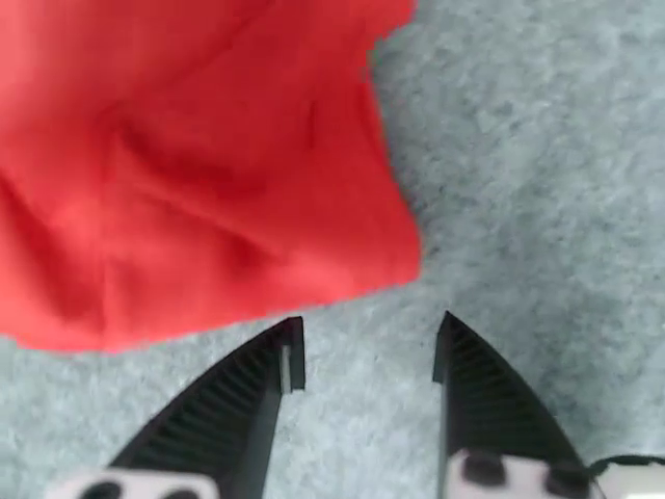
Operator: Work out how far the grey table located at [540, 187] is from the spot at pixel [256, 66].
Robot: ~0.094 metres.
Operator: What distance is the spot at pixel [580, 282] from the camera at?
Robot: ~0.158 metres.
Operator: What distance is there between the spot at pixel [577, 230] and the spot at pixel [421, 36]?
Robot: ~0.078 metres.
